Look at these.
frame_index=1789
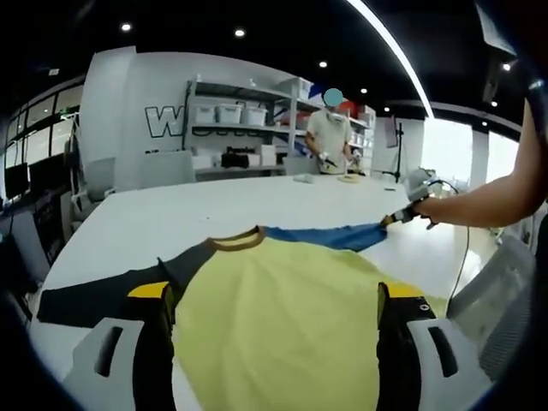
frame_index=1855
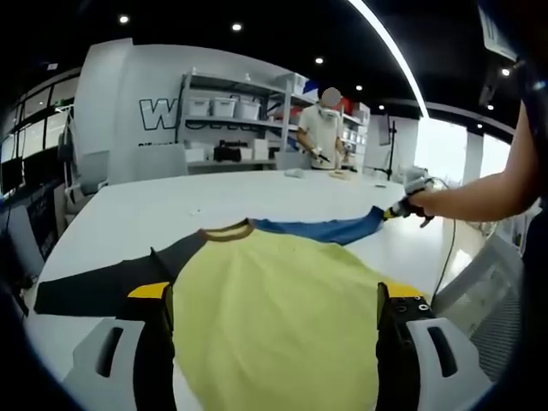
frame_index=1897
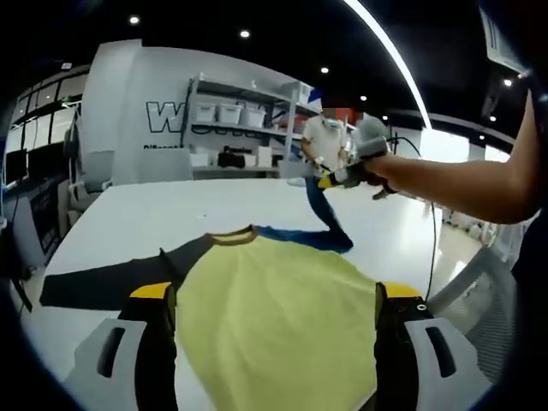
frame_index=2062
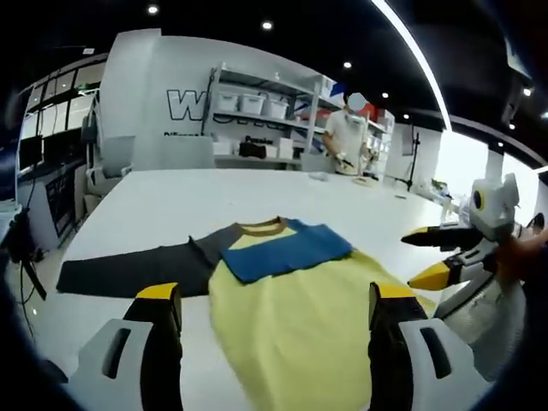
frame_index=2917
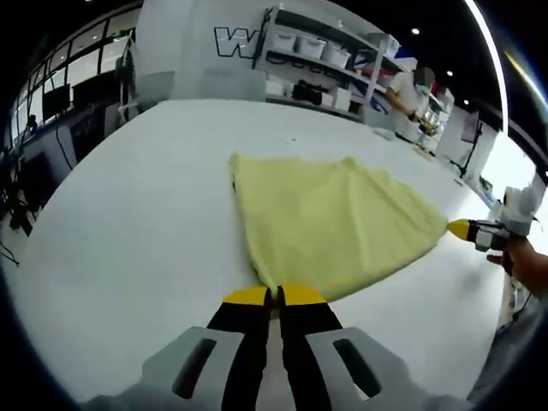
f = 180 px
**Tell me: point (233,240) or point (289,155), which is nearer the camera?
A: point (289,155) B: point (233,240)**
B

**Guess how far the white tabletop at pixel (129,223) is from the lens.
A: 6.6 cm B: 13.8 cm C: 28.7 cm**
B

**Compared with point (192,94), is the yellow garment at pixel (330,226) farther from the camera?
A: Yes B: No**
B

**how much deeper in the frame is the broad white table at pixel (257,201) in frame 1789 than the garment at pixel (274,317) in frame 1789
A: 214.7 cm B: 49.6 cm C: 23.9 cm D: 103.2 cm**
B

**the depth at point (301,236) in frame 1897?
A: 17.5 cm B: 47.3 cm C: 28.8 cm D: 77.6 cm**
B

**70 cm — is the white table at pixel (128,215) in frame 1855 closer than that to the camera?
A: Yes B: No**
A

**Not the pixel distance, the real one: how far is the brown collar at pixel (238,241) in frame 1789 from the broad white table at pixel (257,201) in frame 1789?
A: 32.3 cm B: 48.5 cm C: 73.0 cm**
A

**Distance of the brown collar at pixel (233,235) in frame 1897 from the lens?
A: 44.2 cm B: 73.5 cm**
A

